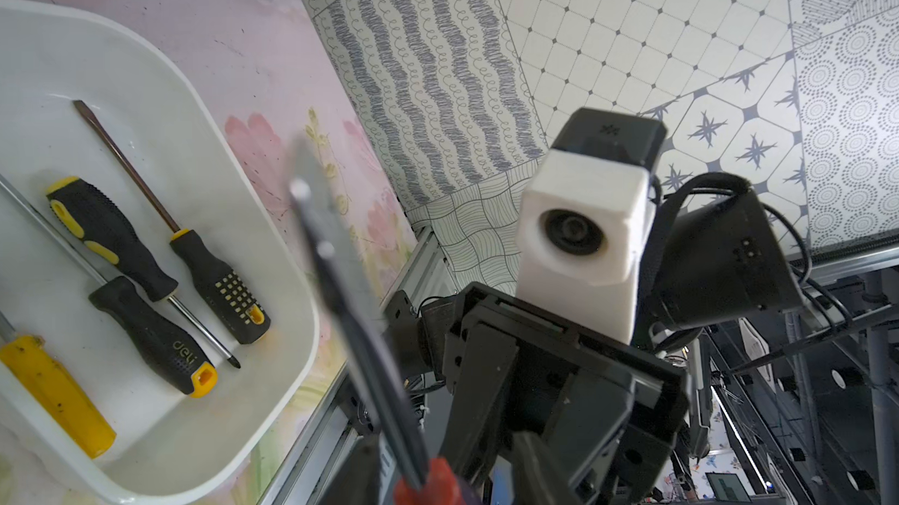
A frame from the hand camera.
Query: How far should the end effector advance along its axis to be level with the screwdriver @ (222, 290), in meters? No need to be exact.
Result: 0.17 meters
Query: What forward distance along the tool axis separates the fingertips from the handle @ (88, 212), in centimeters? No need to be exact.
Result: 14 centimeters
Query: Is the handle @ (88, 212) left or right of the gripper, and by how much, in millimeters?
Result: left by 211 millimeters
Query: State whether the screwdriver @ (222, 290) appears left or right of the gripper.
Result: left
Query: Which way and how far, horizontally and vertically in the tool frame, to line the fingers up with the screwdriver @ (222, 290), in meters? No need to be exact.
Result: left by 0.17 meters, down by 0.06 meters
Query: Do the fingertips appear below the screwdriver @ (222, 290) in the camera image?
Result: yes
